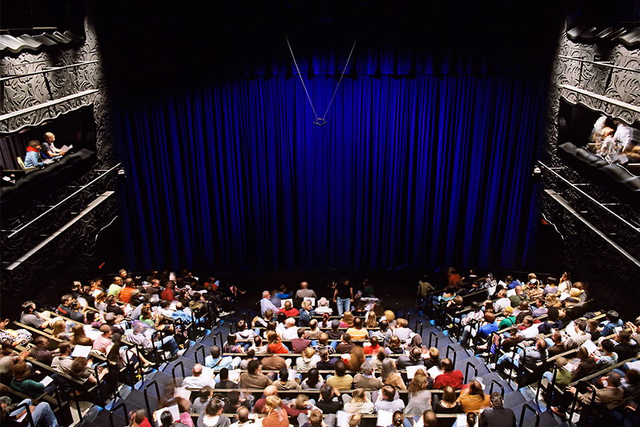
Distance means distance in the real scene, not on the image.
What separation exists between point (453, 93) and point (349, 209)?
158 inches

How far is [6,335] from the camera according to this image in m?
8.86

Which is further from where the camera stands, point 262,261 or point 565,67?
point 262,261

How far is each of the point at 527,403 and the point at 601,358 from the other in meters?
1.43

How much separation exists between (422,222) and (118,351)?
8.23 metres

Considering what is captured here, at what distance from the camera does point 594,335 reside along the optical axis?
9.01 metres

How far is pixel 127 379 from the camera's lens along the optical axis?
8883 millimetres

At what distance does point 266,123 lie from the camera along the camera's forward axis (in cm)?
1311

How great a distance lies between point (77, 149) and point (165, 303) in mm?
4354

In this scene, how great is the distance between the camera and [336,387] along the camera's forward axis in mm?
7984

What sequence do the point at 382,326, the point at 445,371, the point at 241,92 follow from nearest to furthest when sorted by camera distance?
1. the point at 445,371
2. the point at 382,326
3. the point at 241,92

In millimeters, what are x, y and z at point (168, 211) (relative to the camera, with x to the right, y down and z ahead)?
(-4098, -63, 13633)

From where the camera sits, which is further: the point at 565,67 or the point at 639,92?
the point at 565,67

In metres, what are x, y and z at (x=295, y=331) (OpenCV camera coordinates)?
(-0.48, 2.27, 9.66)

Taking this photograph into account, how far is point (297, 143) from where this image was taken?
1324 cm

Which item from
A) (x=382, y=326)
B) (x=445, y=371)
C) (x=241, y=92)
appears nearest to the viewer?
(x=445, y=371)

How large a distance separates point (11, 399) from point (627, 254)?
10.3 metres

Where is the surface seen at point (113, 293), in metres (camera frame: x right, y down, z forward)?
(-4.69, 1.81, 11.47)

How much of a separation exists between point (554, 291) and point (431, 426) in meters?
5.93

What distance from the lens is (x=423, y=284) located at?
498 inches

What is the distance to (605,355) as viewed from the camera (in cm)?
834

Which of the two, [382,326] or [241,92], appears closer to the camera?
[382,326]

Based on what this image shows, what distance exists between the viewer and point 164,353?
972cm
